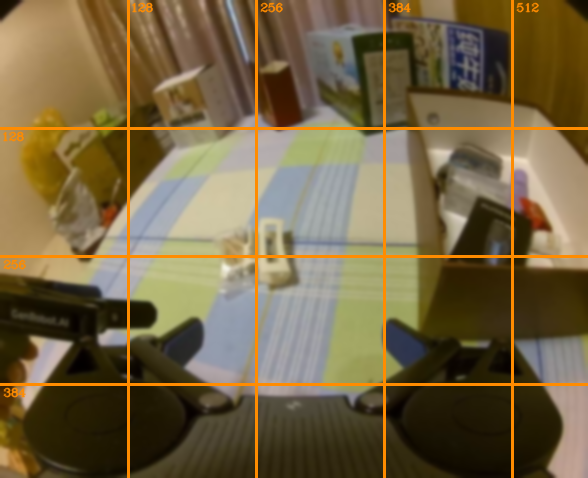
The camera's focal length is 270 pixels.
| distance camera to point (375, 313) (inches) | 10.4 |
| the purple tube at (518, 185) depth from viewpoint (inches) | 11.1 |
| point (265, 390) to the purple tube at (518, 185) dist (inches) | 16.2 |
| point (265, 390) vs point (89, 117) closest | point (265, 390) |
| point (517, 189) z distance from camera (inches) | 11.1 |
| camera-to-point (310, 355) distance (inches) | 9.9 |
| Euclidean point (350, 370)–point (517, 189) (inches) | 13.0 |
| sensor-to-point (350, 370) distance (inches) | 9.1 |
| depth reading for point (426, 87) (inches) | 12.9 |
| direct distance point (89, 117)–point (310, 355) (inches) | 78.4 |
